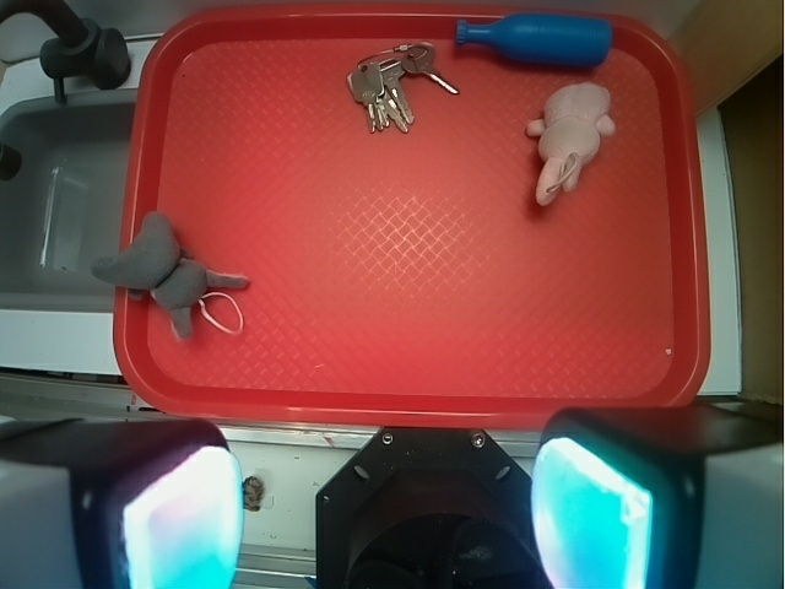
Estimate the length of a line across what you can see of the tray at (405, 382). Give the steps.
Real span ≈ 41.3 cm
Edges: (125, 208), (703, 222)
Span in pixels = √((703 − 125)² + (222 − 208)²) = 578 px
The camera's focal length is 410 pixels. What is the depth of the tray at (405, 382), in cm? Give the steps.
Distance from the camera = focal length × real span / span in pixels = 410 × 41.3 / 578 = 29.3 cm
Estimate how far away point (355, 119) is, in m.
0.297
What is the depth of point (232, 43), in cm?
30.7
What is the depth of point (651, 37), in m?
0.281
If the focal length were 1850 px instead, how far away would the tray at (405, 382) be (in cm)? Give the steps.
Distance from the camera = focal length × real span / span in pixels = 1850 × 41.3 / 578 = 132.2 cm
